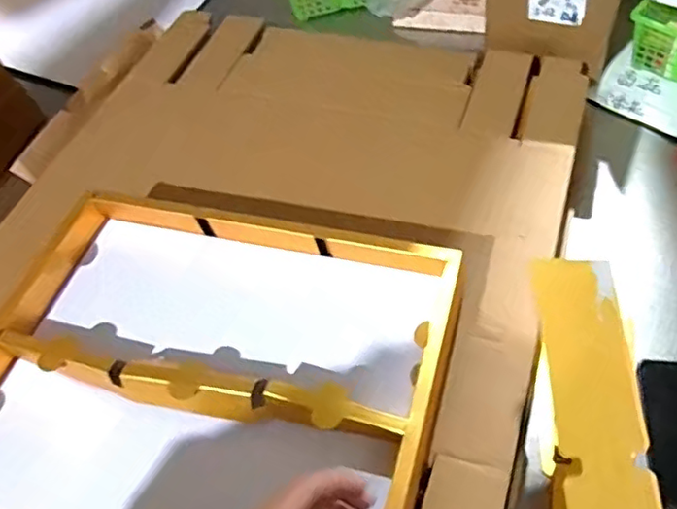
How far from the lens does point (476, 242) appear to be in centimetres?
70.1

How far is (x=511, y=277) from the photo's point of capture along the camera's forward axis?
673mm

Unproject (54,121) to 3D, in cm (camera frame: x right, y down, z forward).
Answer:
(-43.4, -20.7, 98.8)

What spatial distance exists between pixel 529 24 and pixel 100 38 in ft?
2.527

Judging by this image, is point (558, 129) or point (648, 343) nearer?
point (648, 343)

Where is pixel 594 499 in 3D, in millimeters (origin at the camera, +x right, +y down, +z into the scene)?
(218, 208, 490)

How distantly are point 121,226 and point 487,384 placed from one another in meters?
0.453

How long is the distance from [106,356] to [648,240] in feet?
2.170

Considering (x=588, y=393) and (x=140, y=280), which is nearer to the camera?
(x=588, y=393)

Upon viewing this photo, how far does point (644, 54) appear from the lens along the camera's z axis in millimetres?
885

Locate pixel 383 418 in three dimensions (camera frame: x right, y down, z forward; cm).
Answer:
(4.2, 14.6, 54.0)

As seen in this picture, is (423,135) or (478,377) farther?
(423,135)

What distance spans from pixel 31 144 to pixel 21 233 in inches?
7.43

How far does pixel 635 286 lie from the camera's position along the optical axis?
2.363 ft

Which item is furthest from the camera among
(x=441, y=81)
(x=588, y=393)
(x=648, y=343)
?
(x=441, y=81)

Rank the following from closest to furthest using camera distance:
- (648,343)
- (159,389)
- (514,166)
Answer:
(159,389), (648,343), (514,166)

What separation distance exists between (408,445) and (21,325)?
1.400ft

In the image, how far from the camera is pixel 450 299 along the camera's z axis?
58.3 centimetres

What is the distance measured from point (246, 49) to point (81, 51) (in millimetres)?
337

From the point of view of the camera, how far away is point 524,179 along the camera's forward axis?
0.750 metres

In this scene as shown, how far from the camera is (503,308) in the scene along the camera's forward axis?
2.157ft

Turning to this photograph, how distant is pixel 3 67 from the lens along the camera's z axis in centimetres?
96.7

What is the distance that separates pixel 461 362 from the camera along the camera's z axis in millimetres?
644
